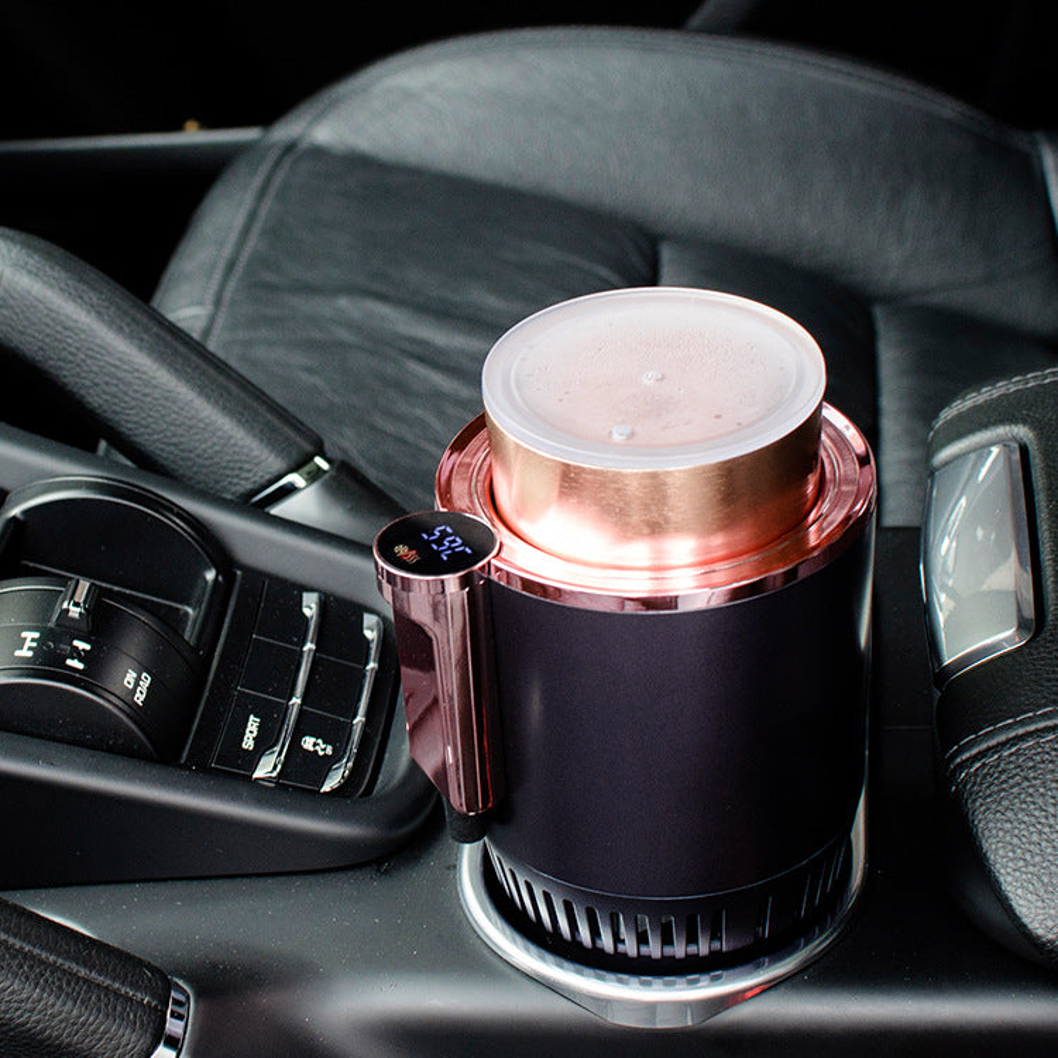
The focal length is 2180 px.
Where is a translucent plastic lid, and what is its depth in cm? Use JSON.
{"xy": [653, 380], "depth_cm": 46.4}
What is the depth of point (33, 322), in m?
0.681
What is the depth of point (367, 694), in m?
0.613
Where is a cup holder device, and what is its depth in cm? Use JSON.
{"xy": [646, 649], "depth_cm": 45.1}
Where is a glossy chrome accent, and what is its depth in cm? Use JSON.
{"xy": [690, 579], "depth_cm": 44.6}
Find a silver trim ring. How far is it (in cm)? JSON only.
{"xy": [653, 989], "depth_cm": 53.0}
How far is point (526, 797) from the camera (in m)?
0.493
